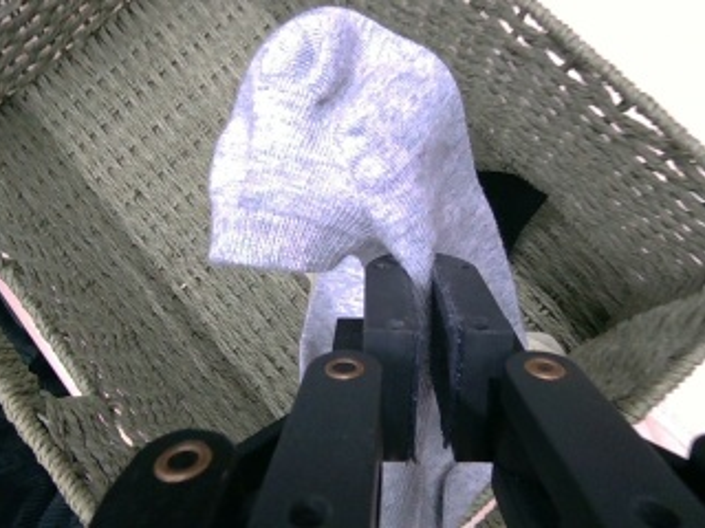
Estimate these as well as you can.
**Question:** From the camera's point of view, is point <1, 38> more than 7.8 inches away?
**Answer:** Yes

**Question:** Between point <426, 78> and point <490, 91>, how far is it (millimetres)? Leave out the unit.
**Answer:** 171

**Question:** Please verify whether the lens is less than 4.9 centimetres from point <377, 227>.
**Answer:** No

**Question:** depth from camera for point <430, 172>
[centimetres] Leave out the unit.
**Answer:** 10.8

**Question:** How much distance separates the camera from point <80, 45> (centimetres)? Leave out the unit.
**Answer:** 34.0

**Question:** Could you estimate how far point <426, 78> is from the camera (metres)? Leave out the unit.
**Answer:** 0.103

